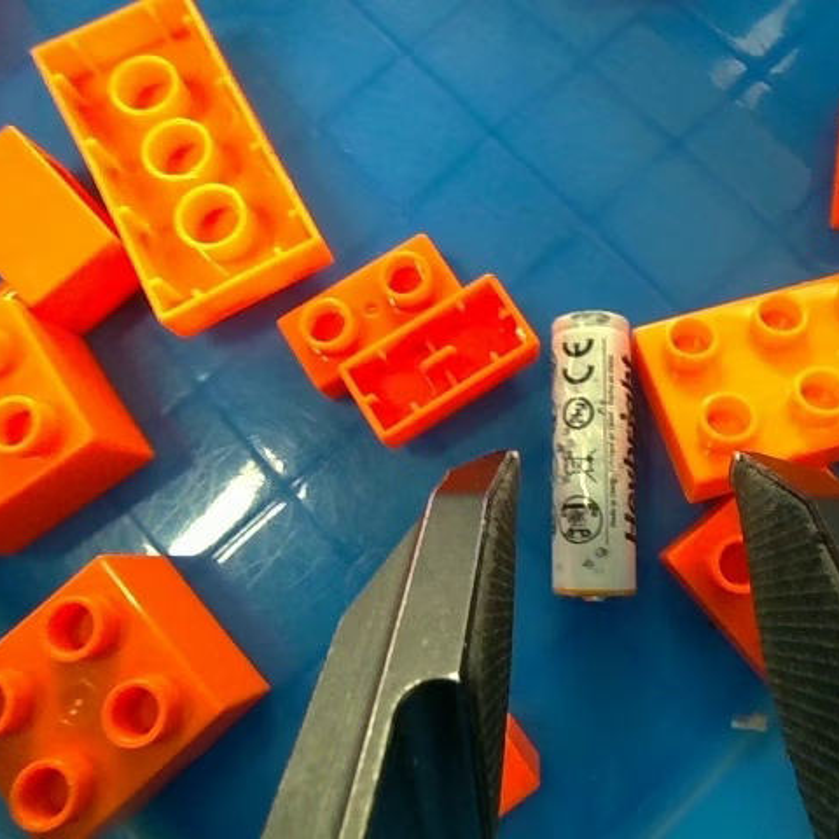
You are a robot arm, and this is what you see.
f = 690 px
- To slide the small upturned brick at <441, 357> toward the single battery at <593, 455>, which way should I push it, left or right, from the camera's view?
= right
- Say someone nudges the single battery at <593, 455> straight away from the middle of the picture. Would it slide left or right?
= right
